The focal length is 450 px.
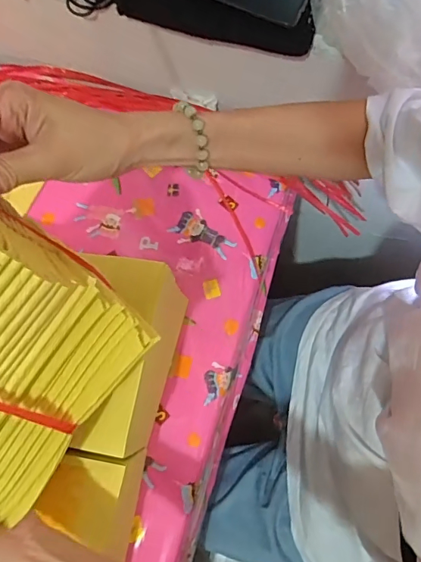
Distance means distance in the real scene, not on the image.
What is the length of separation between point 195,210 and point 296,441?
0.331 metres

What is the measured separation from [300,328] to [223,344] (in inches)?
7.38

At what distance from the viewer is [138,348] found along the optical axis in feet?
1.047

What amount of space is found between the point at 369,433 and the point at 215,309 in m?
0.210

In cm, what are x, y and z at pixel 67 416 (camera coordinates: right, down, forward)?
(-9.3, 8.8, 32.0)

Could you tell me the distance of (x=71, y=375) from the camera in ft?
1.027

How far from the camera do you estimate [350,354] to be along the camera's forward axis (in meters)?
0.528

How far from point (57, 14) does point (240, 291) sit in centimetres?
37.0

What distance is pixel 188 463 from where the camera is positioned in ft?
1.559

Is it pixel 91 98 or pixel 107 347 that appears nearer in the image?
pixel 107 347

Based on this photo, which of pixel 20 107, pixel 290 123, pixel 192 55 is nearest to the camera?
pixel 20 107

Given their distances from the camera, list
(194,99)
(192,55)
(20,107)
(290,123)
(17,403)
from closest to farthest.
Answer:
1. (20,107)
2. (17,403)
3. (290,123)
4. (192,55)
5. (194,99)

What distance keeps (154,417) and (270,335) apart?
0.752ft

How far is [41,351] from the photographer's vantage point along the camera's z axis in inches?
11.59

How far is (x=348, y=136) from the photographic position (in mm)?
358

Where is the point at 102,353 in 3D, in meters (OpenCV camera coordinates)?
(-0.069, 0.047, 0.316)

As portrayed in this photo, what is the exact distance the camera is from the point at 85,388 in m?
0.320

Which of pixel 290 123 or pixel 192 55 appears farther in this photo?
pixel 192 55

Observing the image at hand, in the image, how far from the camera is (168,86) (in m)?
0.564

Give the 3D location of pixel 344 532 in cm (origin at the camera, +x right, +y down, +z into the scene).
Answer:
(16.3, 29.5, 53.8)

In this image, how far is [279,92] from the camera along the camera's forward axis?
51.0cm

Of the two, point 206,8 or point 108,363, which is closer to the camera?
point 108,363

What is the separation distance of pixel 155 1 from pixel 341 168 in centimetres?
24.8
